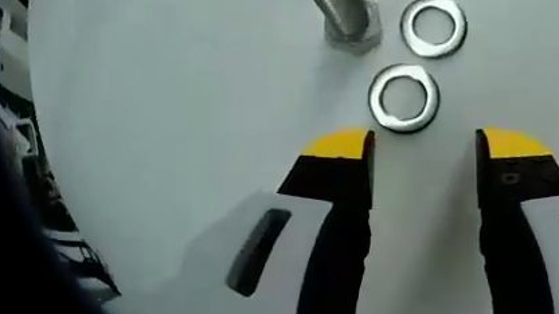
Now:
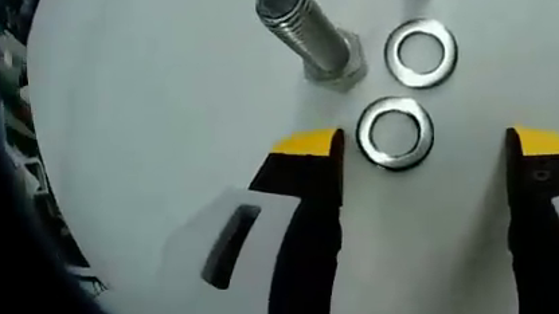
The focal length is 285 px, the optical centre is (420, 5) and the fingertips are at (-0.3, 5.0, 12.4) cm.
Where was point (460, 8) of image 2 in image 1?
out of view
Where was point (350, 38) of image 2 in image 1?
[370, 6]
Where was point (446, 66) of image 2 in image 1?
[456, 40]
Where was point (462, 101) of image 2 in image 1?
[468, 73]
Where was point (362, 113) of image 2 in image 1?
[374, 77]
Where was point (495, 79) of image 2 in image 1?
[498, 57]
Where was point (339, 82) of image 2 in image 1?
[355, 45]
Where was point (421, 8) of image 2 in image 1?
out of view
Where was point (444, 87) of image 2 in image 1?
[452, 59]
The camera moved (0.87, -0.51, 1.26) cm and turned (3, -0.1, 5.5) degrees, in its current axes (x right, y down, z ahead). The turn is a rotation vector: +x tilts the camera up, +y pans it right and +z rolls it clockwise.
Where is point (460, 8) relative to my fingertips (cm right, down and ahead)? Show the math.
Same point in image 1: out of view, so can't triangulate
Depth ≈ 15.4 cm
Right of the camera = (x − centre x) × depth ÷ focal length = (460 − 420) × 15.4 ÷ 285 = 2.2 cm
Down from the camera = (y − centre y) × depth ÷ focal length = (8 − 5) × 15.4 ÷ 285 = 0.2 cm
Offset = (right, down, depth) − fingertips = (2.2, 0.2, 15.4) − (-0.3, 5.0, 12.4) = (2.5, -4.8, 3.0) cm
Would closing now pinch that exact spot? no
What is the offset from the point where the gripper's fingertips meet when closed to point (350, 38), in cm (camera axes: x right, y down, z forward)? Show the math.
Same point in image 1: (370, 6)
Lens distortion: too large to triangulate
Depth ≈ 13.9 cm
Right of the camera = (x − centre x) × depth ÷ focal length = (350 − 420) × 13.9 ÷ 285 = -3.4 cm
Down from the camera = (y − centre y) × depth ÷ focal length = (38 − 5) × 13.9 ÷ 285 = 1.6 cm
Offset = (right, down, depth) − fingertips = (-3.4, 1.6, 13.9) − (-0.3, 5.0, 12.4) = (-3.1, -3.4, 1.5) cm
Would closing now pinch that exact spot? no
